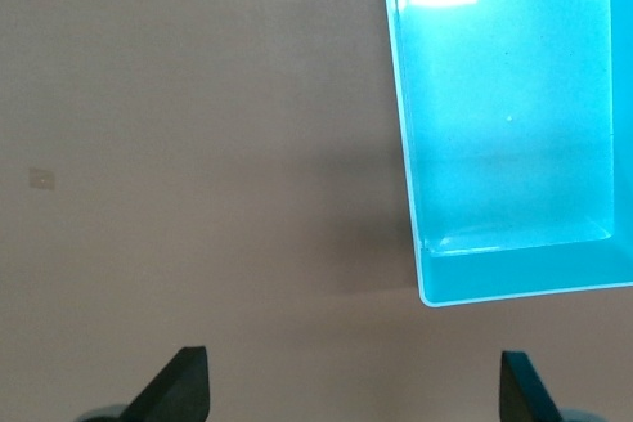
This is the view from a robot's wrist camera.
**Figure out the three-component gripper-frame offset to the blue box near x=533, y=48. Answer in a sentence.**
From the current fingertip position, the blue box near x=533, y=48 is reached by moving 16.2 cm to the right, 15.7 cm up and 37.4 cm forward.

